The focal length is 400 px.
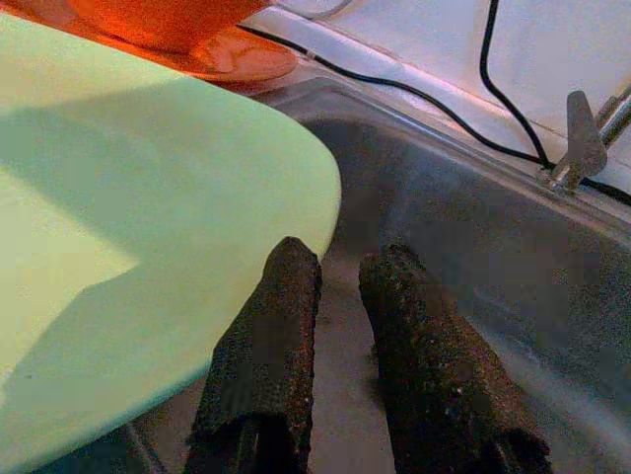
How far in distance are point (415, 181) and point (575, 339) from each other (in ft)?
0.743

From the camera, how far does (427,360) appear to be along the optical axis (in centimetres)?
6.5

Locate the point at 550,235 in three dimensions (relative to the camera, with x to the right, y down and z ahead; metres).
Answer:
(0.220, 0.003, 0.370)

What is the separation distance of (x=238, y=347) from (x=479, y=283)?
0.388 meters

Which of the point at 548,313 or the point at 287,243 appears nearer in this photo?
the point at 287,243

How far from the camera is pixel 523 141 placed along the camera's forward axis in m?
0.418

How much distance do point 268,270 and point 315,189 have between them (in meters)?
0.073

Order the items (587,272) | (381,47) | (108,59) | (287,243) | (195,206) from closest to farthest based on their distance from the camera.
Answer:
(287,243), (195,206), (108,59), (587,272), (381,47)

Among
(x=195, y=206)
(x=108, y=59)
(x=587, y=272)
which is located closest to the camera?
(x=195, y=206)

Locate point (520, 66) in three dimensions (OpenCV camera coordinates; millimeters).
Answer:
(206, -168, 399)

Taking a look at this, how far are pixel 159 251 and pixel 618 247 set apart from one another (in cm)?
39.5

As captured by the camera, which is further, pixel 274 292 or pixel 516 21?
pixel 516 21

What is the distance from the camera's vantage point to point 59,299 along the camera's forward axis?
0.104 meters

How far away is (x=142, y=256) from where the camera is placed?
0.412ft

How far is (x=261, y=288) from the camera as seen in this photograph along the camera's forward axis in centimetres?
8.0

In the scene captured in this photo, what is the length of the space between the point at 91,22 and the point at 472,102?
35.7cm

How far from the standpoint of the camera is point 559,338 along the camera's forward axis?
15.78 inches

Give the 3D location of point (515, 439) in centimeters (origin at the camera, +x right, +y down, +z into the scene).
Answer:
(2.8, 2.9, 5.5)

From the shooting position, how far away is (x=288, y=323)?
69 mm

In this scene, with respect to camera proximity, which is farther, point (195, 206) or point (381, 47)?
point (381, 47)

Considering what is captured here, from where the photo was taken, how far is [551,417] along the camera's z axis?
390mm

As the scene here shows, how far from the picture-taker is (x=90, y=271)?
0.115 m
